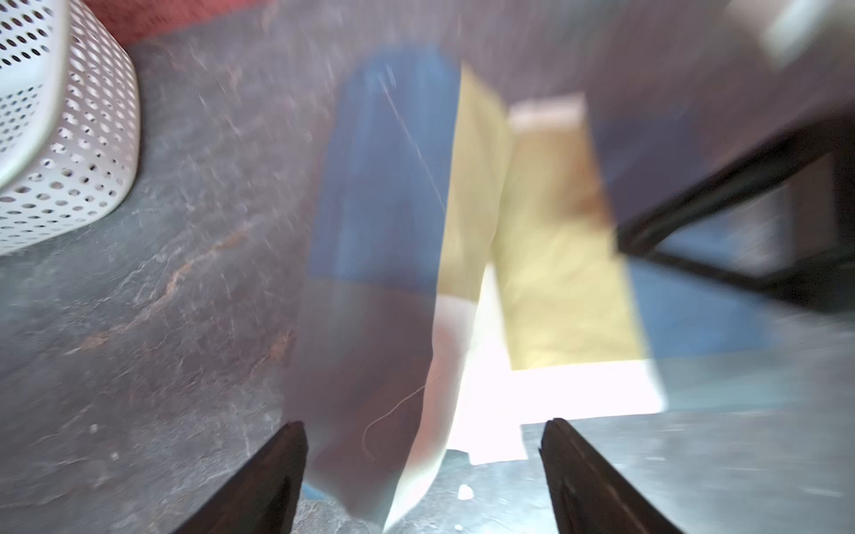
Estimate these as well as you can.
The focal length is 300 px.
remaining stroke from the gripper tips to the white perforated basket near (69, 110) (meters)	0.184
lateral correction for the white perforated basket	left
